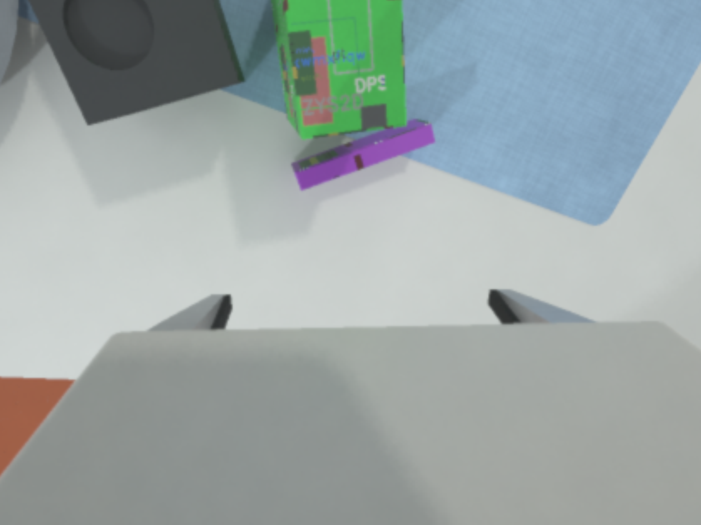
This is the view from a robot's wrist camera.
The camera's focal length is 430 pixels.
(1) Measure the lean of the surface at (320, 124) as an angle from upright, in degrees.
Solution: 90 degrees
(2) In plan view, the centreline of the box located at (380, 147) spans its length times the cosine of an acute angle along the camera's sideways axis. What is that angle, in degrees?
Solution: 17 degrees
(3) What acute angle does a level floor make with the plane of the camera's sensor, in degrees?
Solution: 26 degrees
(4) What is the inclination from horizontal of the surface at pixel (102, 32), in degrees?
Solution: 0 degrees
